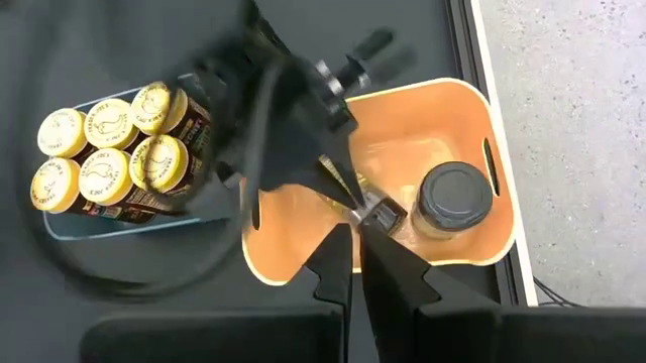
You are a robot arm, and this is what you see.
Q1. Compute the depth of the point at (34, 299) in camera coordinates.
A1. 39.7 cm

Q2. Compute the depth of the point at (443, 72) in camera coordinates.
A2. 34.3 cm

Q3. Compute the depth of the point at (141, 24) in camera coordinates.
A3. 46.8 cm

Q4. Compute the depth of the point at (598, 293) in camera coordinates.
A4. 87.7 cm

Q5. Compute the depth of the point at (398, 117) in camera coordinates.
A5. 30.2 cm

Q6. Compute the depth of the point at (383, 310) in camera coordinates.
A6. 8.0 cm

